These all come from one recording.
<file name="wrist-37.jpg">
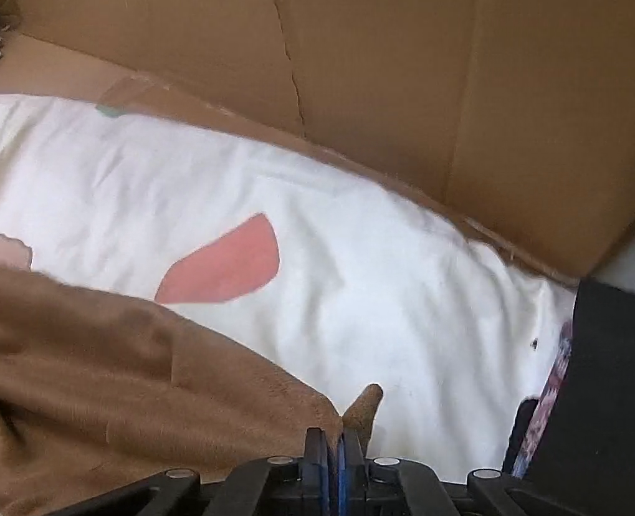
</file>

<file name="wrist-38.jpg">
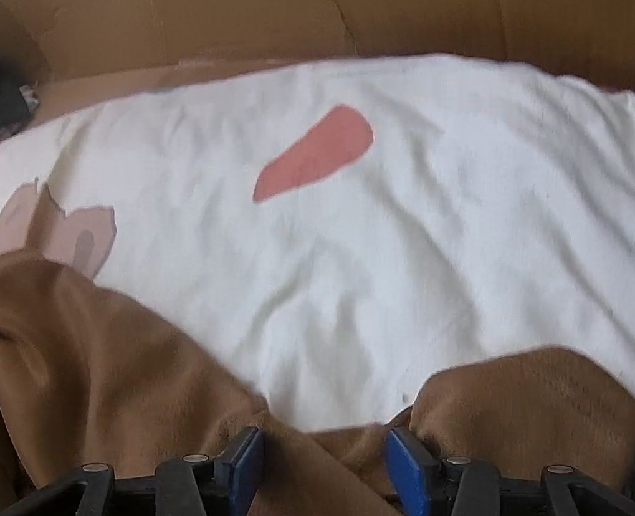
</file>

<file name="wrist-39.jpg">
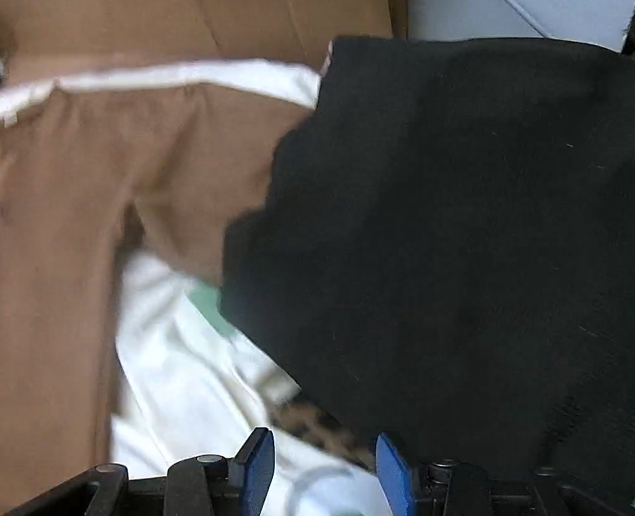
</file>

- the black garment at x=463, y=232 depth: 25.7 cm
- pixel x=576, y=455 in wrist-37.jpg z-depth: 12.4 cm
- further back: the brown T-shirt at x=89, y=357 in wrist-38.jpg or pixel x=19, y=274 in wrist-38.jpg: Pixel x=19, y=274 in wrist-38.jpg
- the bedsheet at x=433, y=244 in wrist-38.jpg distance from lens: 20.6 cm
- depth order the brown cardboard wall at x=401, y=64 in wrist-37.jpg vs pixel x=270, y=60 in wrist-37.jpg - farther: Pixel x=270, y=60 in wrist-37.jpg
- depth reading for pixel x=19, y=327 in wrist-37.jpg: 19.1 cm
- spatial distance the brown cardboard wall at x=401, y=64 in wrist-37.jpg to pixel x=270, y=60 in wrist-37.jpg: 10.4 cm
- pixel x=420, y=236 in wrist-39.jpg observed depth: 26.3 cm
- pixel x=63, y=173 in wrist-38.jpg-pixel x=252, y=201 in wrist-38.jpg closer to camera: Pixel x=252, y=201 in wrist-38.jpg
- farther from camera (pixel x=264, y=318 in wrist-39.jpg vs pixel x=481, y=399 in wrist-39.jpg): Pixel x=264, y=318 in wrist-39.jpg
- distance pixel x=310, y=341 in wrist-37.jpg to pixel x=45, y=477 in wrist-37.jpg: 15.3 cm
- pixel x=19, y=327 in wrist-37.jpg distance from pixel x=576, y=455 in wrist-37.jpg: 24.3 cm
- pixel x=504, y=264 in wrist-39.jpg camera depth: 24.4 cm
